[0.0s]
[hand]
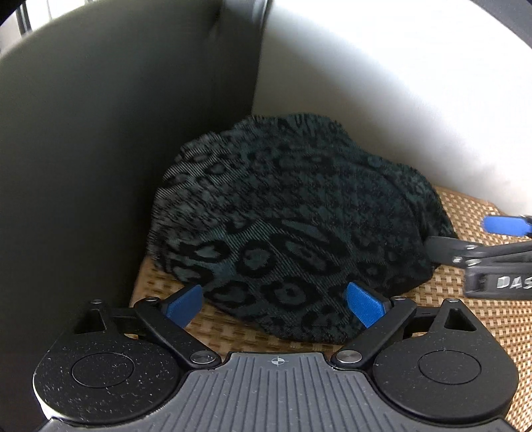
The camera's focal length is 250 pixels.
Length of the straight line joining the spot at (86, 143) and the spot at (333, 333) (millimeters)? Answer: 239 millimeters
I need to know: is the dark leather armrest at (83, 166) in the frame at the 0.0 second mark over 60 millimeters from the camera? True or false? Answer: True
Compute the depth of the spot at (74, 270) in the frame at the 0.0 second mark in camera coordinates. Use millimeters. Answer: 140 millimeters
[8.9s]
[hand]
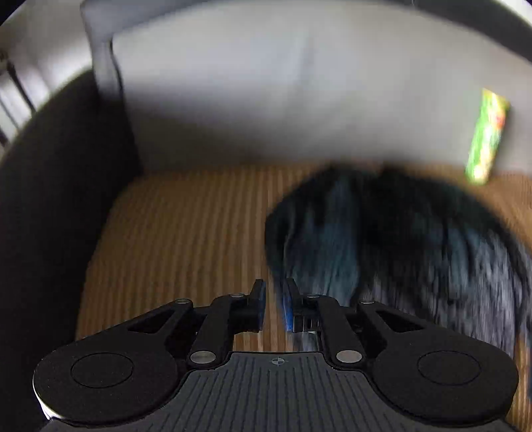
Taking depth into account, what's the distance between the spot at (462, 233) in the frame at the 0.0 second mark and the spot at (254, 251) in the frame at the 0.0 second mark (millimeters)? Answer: 280 millimeters
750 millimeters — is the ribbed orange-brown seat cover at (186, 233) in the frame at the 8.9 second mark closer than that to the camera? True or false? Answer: True
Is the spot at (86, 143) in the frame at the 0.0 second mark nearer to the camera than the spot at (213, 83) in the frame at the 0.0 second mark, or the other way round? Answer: The spot at (86, 143) in the frame at the 0.0 second mark
